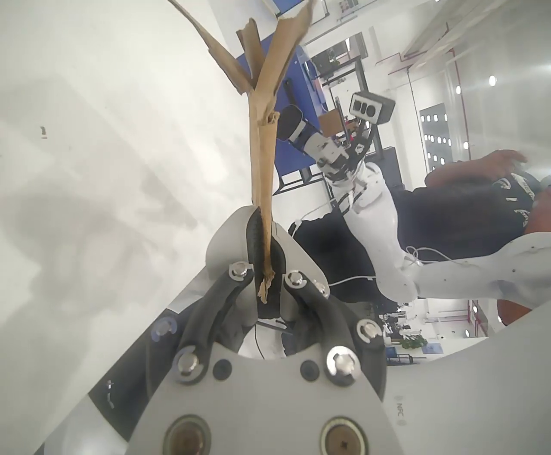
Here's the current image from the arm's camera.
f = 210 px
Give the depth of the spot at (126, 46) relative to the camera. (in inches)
10.3 in
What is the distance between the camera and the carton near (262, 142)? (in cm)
10.1 cm
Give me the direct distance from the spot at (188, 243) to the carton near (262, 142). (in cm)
22.6 cm
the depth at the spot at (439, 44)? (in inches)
201.4 in
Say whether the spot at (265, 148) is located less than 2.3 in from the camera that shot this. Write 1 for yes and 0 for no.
0
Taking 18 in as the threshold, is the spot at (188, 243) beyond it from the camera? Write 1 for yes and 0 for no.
0
